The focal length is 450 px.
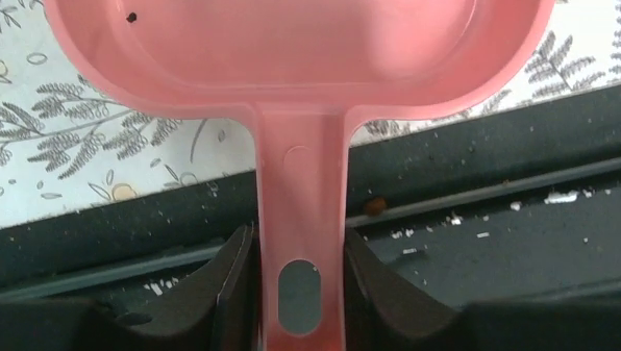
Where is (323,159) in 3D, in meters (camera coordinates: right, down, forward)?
(0.003, -0.004, 0.119)

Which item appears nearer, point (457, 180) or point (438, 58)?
point (438, 58)

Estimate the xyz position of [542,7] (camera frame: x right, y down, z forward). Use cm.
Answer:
(5.8, -4.2, 11.2)

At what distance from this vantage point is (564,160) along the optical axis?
0.540 ft

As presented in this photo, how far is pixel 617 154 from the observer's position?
0.532ft

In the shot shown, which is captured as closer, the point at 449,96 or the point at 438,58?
the point at 449,96

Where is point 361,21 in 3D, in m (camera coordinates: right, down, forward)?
(0.016, -0.049, 0.142)

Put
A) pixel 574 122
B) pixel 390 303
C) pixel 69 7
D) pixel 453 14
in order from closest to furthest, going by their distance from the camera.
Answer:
pixel 390 303, pixel 69 7, pixel 453 14, pixel 574 122

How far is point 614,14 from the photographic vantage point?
143 millimetres

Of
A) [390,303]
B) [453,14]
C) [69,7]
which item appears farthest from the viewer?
[453,14]

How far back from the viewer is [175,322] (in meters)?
0.07

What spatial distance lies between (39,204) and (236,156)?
91 millimetres

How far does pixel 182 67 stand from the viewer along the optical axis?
14.3 centimetres

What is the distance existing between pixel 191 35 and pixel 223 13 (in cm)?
1.3

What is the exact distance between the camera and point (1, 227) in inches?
7.66

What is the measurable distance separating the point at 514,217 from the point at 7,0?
204 mm

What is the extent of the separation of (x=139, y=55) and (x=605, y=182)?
168 mm

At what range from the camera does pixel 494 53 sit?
122mm

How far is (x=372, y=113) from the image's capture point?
11.5 centimetres

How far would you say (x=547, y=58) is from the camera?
15.0 centimetres

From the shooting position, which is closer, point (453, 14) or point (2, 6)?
point (453, 14)

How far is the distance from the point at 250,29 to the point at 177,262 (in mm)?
108

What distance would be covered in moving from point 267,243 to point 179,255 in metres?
0.09
